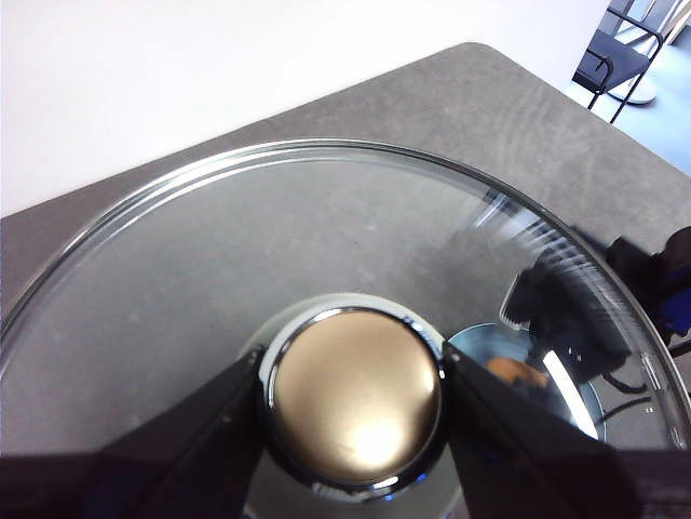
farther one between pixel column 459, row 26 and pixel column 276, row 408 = pixel column 459, row 26
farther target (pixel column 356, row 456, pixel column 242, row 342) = pixel column 242, row 342
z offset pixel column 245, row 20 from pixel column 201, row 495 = 23.9 inches
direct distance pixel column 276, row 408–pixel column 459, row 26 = 43.3 inches
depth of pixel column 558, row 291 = 9.2 inches
